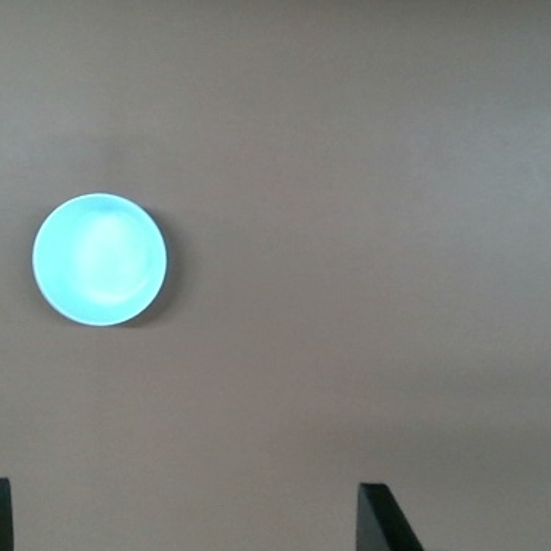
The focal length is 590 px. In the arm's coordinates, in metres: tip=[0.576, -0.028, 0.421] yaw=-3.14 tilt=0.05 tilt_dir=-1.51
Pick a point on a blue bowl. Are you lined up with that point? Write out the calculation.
Blue bowl: at (100, 251)
Where the gripper would land: (215, 314)
Error right in the image ≈ -0.111 m
Error up in the image ≈ 0.063 m
Image right, in the arm's axes = (cos(yaw), sin(yaw)) = (cos(-3.14), sin(-3.14)) = (-1.000, -0.002)
Image up, in the arm's axes = (-sin(yaw), cos(yaw)) = (0.002, -1.000)
Move = error right · image right + error up · image up = -0.111 · (-1.000, -0.002) + 0.063 · (0.002, -1.000) = (0.111, -0.063) m
Goal = tip + move = (0.576, -0.028) + (0.111, -0.063) = (0.687, -0.091) m
Distance to move = √(0.111² + (-0.063)²) = 0.128 m
Lined up (within 0.02 m)? 0.128 ≥ 0.02, so no
